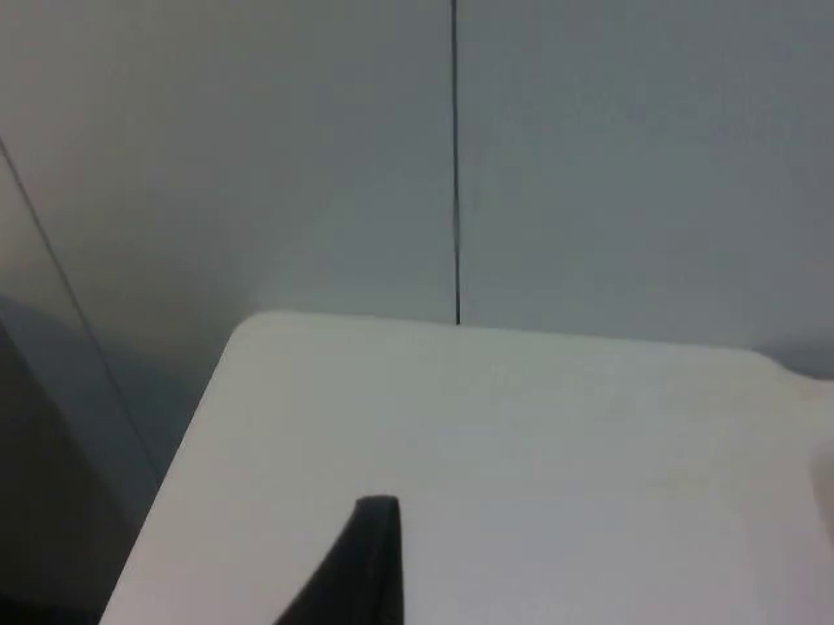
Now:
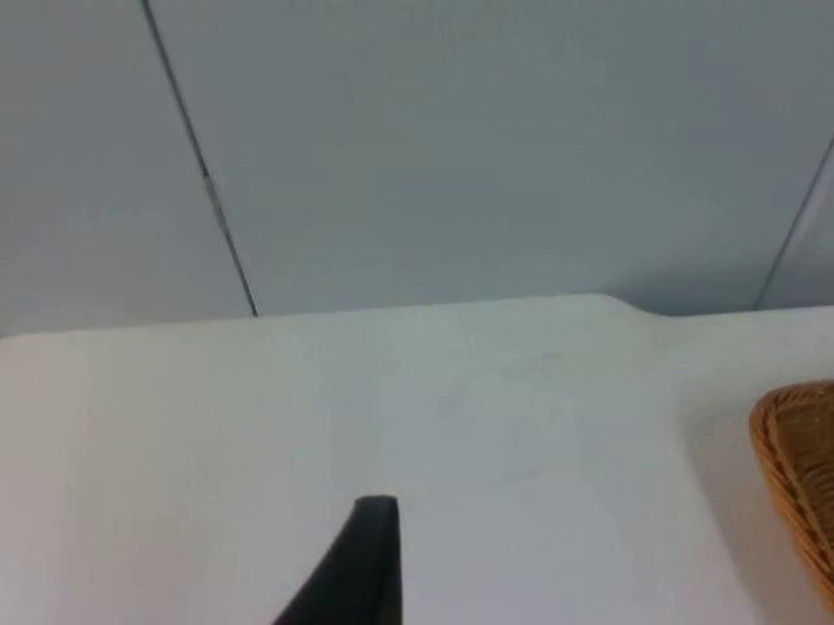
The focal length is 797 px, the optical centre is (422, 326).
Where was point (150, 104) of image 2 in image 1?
[438, 139]
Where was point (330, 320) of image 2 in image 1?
[520, 336]
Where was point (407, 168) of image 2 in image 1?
[612, 213]
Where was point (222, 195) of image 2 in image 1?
[466, 216]
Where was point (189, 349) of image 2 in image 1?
[407, 339]
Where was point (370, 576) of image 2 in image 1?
on the gripper
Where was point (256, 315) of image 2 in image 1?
[458, 323]
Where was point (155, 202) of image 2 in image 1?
[417, 214]
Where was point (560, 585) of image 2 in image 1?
[696, 559]
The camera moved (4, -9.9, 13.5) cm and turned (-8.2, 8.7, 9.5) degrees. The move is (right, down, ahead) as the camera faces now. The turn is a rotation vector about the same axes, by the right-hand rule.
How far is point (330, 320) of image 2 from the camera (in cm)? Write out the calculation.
Same point in image 1: (520, 336)
Lens distortion: small
With the camera's turn undone = (520, 336) rotated by (8.2, -8.7, -9.5) degrees = (390, 216)
Disparity in y = 216 - 320 = -104 px
Pixels from centre = 216 - 326 = -110 px
Depth = (focal length · move down - pixels from centre · move ahead) / disparity = (797 · (-9.9) - (-110) · 13.5) / (-104) = (-7890.3 - (-1485)) / (-104) = -6405.3 / (-104) = 61.6 cm
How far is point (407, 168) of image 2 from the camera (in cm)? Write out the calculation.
Same point in image 1: (612, 213)
Lens distortion: small
With the camera's turn undone = (612, 213) rotated by (8.2, -8.7, -9.5) degrees = (461, 77)
Disparity in y = 77 - 168 = -91 px
Pixels from centre = 77 - 326 = -249 px
Depth = (focal length · move down - pixels from centre · move ahead) / disparity = (797 · (-9.9) - (-249) · 13.5) / (-91) = (-7890.3 - (-3361.5)) / (-91) = -4528.8 / (-91) = 49.8 cm
